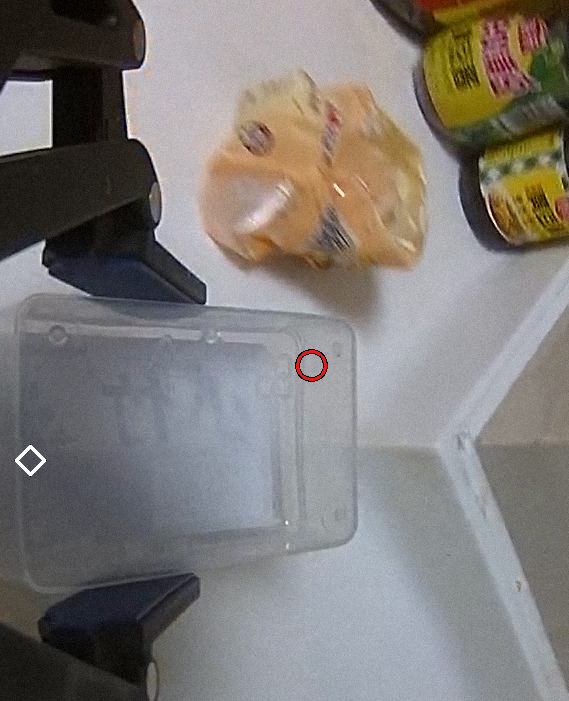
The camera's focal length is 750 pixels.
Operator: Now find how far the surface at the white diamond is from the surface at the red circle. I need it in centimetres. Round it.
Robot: 7 cm.
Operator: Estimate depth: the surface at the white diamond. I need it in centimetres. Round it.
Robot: 13 cm.
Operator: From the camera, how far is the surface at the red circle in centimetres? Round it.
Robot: 17 cm.
